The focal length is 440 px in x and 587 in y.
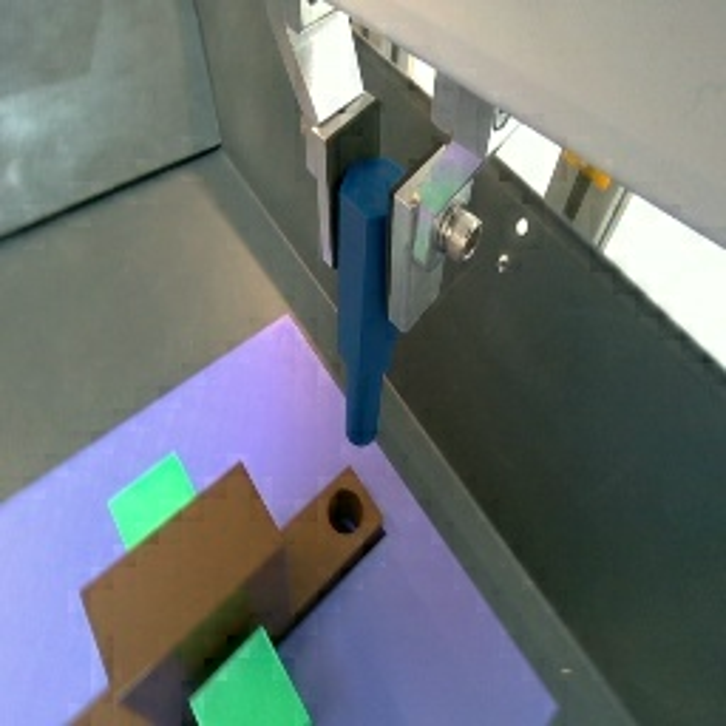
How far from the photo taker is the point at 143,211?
41.9cm

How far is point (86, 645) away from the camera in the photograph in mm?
203

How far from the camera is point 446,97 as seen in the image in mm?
110

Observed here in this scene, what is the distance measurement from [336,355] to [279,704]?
0.748ft

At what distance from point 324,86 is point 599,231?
0.218 metres

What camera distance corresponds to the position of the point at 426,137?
0.278 metres

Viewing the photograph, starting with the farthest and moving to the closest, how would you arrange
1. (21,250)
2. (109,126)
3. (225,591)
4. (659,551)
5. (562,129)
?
(109,126)
(21,250)
(659,551)
(225,591)
(562,129)

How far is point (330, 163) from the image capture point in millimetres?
128

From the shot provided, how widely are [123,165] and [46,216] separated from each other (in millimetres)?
76

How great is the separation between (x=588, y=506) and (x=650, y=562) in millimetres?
35

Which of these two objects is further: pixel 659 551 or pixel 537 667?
pixel 537 667

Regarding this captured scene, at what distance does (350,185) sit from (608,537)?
218 mm

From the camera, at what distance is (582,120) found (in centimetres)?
6.4

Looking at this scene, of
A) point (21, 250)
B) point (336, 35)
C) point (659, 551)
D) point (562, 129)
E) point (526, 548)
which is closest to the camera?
point (562, 129)

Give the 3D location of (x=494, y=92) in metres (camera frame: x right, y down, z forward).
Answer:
(0.023, -0.034, 0.073)

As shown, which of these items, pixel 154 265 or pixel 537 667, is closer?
pixel 537 667

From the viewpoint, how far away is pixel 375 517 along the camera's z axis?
0.234 meters

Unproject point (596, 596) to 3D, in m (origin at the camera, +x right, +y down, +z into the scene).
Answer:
(0.143, 0.104, 0.259)

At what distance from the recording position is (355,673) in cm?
20.7

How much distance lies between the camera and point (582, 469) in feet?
0.826

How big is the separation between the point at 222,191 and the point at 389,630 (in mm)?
354

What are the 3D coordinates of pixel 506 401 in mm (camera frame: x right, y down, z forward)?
(96, 18, 281)

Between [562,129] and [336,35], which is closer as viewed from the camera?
[562,129]
